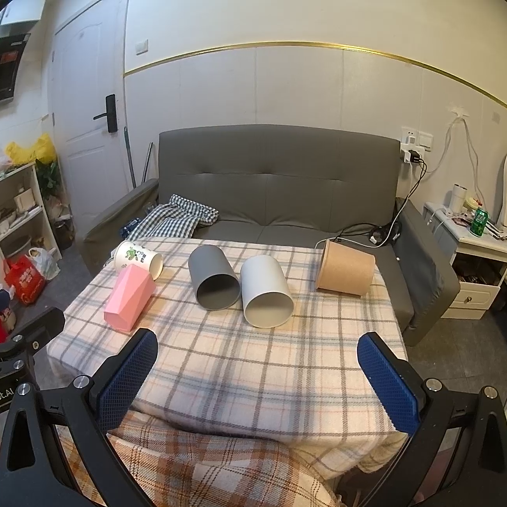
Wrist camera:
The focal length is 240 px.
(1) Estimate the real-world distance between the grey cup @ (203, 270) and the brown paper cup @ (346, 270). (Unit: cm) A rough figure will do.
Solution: 22 cm
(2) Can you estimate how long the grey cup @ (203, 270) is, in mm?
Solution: 108 mm
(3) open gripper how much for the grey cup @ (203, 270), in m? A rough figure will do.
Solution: 0.06 m
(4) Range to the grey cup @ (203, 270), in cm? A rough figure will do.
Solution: 35 cm
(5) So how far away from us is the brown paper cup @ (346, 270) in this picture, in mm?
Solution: 352 mm
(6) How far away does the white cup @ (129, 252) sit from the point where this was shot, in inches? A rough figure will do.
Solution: 16 in
